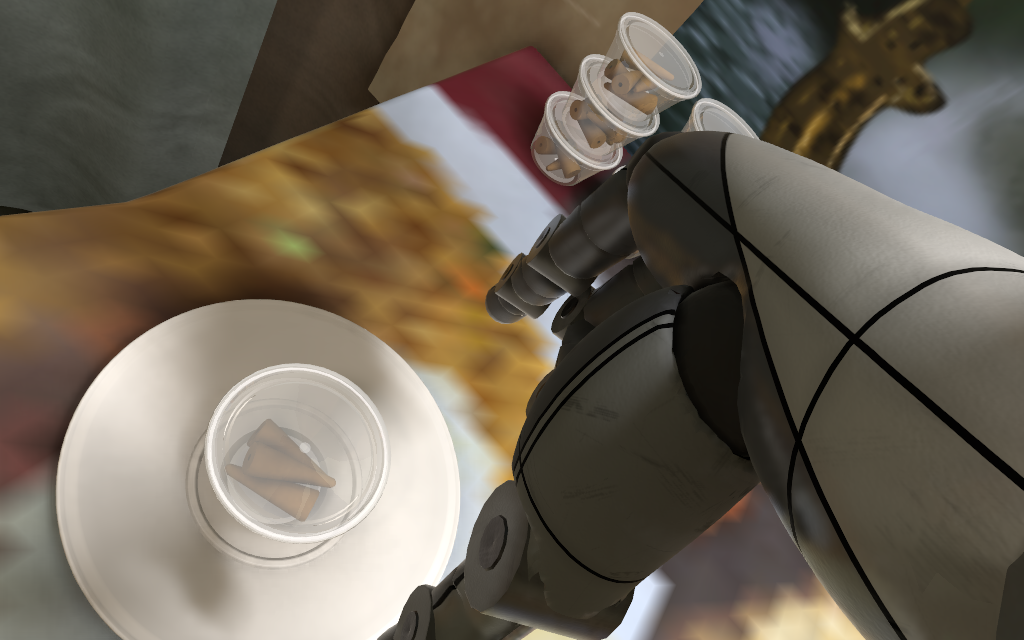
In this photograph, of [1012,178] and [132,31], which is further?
[132,31]

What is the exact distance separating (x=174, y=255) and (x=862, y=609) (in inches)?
11.73

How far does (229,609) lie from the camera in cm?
22.9

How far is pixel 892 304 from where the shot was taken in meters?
0.065

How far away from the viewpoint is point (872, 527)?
0.059m

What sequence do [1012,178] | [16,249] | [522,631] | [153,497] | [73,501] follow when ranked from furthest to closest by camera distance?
[1012,178]
[16,249]
[153,497]
[73,501]
[522,631]

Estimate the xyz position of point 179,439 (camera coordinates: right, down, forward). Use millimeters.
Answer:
(-125, 45, 249)

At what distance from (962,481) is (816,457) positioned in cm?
1.3

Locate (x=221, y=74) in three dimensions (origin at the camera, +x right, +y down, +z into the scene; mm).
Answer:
(-303, -256, 690)

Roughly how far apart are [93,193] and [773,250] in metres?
0.963

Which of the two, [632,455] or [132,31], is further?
[132,31]

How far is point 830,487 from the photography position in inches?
2.48

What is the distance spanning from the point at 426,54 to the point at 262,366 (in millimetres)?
428

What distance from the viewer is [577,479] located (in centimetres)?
9.2

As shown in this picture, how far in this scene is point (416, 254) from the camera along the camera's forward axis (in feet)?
1.214

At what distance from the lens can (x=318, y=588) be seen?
250mm

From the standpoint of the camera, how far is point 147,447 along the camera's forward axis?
23.9 centimetres

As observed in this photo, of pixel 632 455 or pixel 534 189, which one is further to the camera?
pixel 534 189

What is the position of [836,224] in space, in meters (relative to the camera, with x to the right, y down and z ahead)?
(0.039, -0.011, 0.079)

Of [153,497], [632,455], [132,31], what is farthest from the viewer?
[132,31]

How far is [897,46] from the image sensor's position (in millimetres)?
426

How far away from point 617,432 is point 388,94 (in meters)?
0.634

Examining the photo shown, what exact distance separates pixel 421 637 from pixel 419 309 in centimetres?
23.7
